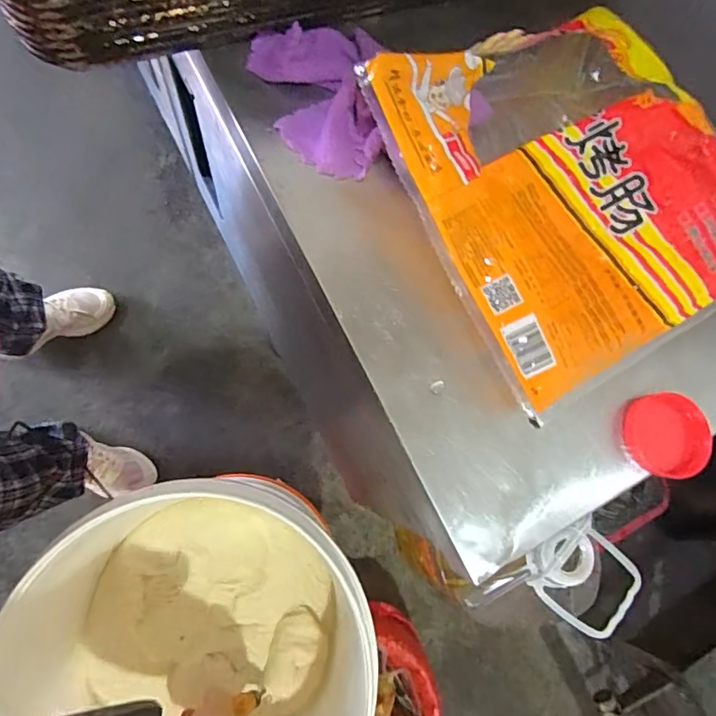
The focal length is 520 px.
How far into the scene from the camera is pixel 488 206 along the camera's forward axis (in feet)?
1.280

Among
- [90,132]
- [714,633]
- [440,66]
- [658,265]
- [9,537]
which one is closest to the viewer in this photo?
[440,66]

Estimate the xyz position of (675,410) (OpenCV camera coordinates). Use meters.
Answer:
(0.252, 0.041, 0.417)

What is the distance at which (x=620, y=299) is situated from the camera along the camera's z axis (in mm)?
413

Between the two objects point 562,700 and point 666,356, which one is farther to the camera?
point 562,700

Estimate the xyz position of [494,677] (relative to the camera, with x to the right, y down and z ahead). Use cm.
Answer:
(28.1, 65.9, 110.4)

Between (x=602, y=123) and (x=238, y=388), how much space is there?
0.935 m

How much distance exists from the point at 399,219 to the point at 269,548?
0.401m

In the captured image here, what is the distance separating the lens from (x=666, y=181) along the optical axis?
42.9cm

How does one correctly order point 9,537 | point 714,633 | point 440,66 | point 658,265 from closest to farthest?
1. point 440,66
2. point 658,265
3. point 714,633
4. point 9,537

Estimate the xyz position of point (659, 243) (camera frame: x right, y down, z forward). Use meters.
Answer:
(0.246, -0.094, 0.426)

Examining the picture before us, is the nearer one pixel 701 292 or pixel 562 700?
pixel 701 292

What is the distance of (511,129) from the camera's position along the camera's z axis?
1.504 feet

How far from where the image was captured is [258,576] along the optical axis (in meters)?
0.603

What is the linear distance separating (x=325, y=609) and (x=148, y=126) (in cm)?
113.5

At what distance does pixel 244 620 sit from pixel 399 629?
42.1 centimetres

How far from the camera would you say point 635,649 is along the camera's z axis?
0.936 meters

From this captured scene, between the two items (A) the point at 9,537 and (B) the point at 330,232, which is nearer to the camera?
(B) the point at 330,232

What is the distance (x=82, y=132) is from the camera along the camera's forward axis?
1239 millimetres

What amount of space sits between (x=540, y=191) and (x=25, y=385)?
1.091 m

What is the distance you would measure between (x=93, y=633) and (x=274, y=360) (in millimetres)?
702

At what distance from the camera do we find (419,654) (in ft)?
2.892

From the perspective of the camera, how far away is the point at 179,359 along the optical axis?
3.862ft
